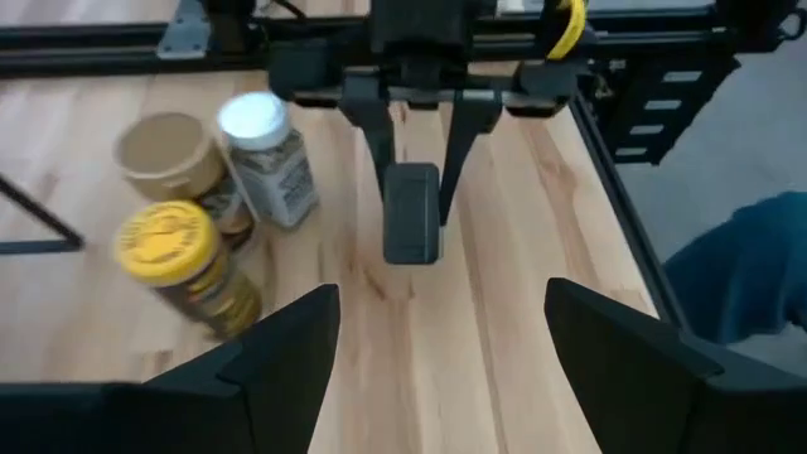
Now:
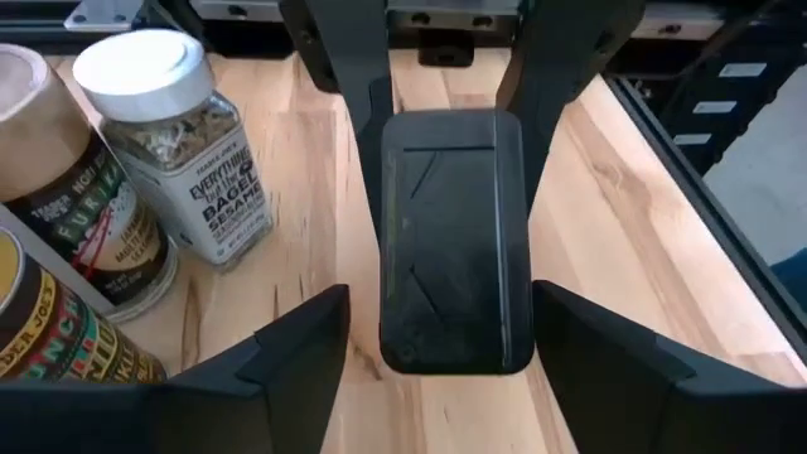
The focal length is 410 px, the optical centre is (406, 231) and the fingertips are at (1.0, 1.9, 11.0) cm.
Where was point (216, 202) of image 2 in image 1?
[290, 189]
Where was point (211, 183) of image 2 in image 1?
[288, 179]
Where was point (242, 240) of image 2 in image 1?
[302, 211]
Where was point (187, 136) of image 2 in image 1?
[278, 155]
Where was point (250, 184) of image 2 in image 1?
[307, 177]
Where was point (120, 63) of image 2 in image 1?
[243, 117]
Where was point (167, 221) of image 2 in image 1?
[257, 202]
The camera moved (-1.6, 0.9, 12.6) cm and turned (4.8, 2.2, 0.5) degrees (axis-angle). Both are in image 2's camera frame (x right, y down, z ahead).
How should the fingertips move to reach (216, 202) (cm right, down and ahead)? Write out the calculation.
Same point in image 1: (290, 189)
Lens distortion: small
With the camera's turn undone = (290, 189) rotated by (-4.8, -2.2, -0.5) degrees = (273, 224)
Disparity in x = 273 - 216 = 57 px
Pixels from centre = 273 - 406 = -133 px
Depth = (focal length · move right - pixels from centre · move ahead) / disparity = (410 · (-1.6) - (-133) · 12.6) / 57 = (-656 - (-1675.8)) / 57 = 1019.8 / 57 = 17.9 cm
Right of the camera = (x - centre x) · depth / focal length = (216 - 406) · 17.9 / 410 = -8.3 cm
Down from the camera = (y - centre y) · depth / focal length = (202 - 231) · 17.9 / 410 = -1.3 cm
From the fingertips = (right, down, depth) - fingertips = (-8.3, -1.3, 17.9) - (1.0, 1.9, 11.0) = (-9.3, -3.2, 6.9) cm
Between the fingers? no
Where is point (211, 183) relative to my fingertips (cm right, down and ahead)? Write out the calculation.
Same point in image 1: (288, 179)
Lens distortion: small
With the camera's turn undone = (288, 179) rotated by (-4.8, -2.2, -0.5) degrees = (271, 214)
Disparity in x = 271 - 211 = 60 px
Pixels from centre = 271 - 406 = -135 px
Depth = (focal length · move right - pixels from centre · move ahead) / disparity = (410 · (-1.6) - (-135) · 12.6) / 60 = (-656 - (-1701)) / 60 = 1045 / 60 = 17.4 cm
Right of the camera = (x - centre x) · depth / focal length = (211 - 406) · 17.4 / 410 = -8.3 cm
Down from the camera = (y - centre y) · depth / focal length = (183 - 231) · 17.4 / 410 = -2.0 cm
From the fingertips = (right, down, depth) - fingertips = (-8.3, -2.0, 17.4) - (1.0, 1.9, 11.0) = (-9.3, -3.9, 6.4) cm
Between the fingers? no
